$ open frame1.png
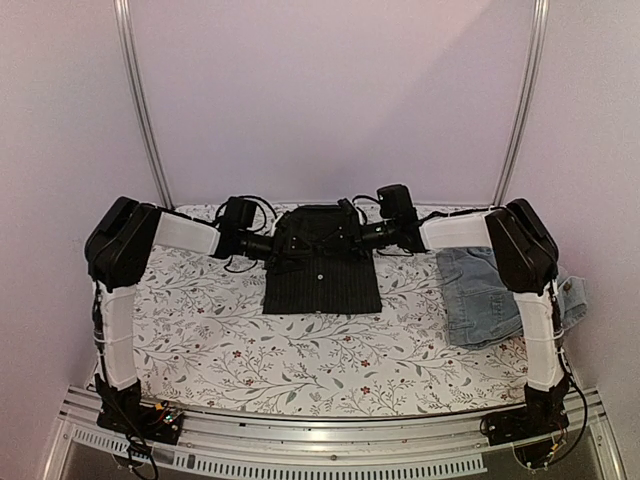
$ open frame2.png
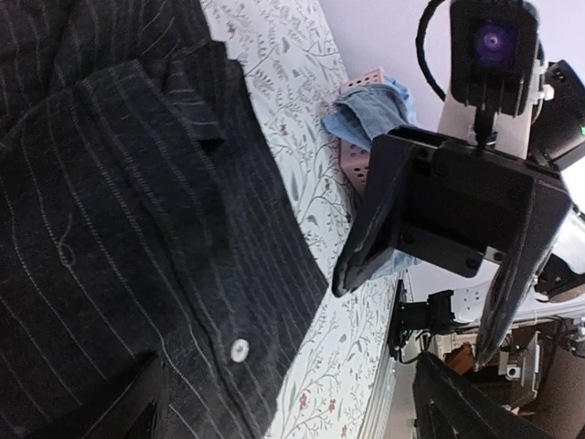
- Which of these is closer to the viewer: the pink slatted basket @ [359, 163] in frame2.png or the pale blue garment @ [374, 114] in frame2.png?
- The pale blue garment.
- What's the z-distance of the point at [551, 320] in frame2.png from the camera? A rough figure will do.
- ~66 centimetres.
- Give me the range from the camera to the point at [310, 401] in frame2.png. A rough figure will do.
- ~27 centimetres.
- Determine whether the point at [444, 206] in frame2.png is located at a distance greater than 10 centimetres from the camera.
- Yes.
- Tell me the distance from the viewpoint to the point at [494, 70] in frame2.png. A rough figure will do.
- ~9 centimetres.
